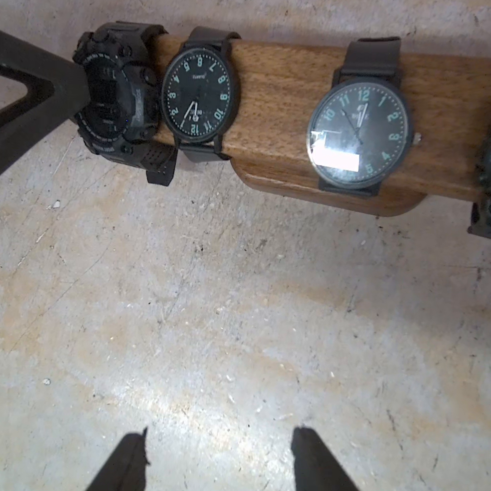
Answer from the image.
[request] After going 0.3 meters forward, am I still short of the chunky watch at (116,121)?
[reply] no
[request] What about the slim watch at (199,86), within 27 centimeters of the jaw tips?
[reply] yes
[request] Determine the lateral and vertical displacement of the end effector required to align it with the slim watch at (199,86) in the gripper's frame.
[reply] left by 0.009 meters, up by 0.088 meters
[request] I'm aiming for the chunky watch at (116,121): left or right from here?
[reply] left
